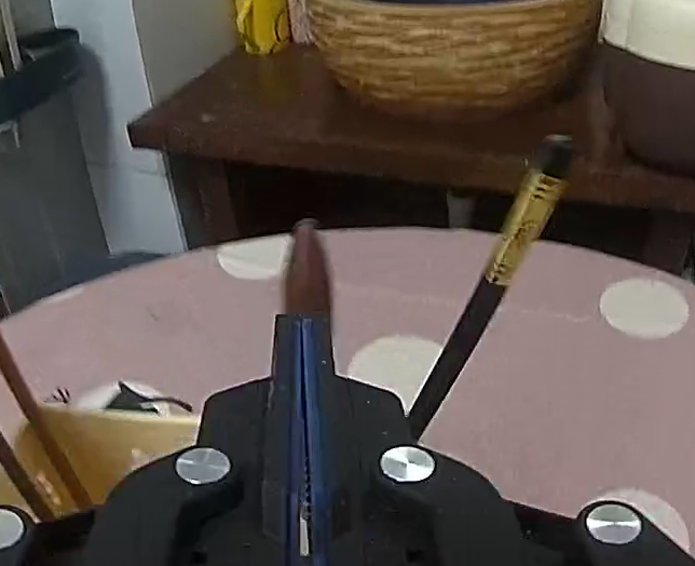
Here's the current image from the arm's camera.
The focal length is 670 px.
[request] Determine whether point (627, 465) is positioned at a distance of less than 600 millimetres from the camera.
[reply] yep
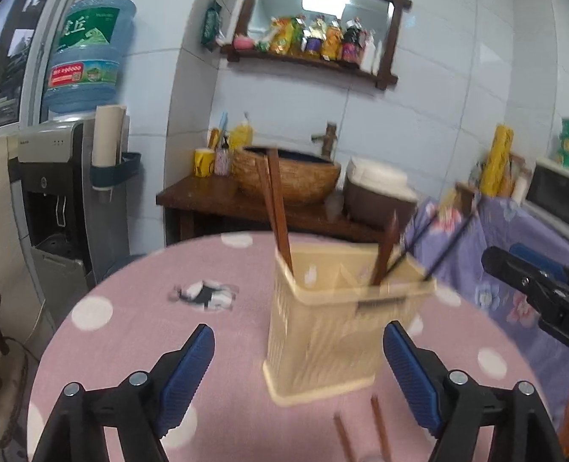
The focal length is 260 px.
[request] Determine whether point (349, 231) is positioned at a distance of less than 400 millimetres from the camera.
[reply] nope
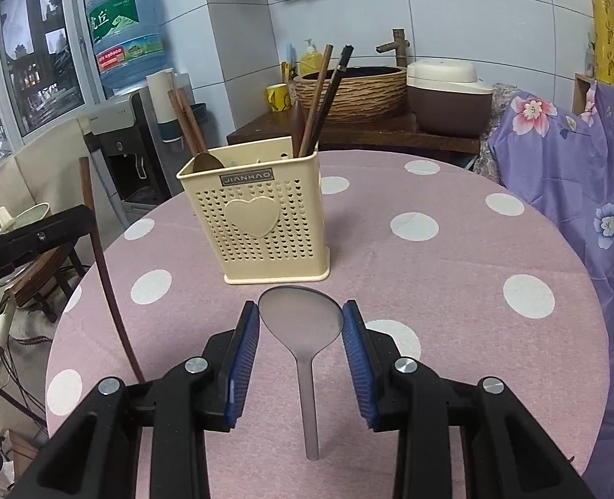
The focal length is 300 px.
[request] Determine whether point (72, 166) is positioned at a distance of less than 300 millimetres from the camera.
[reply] nope
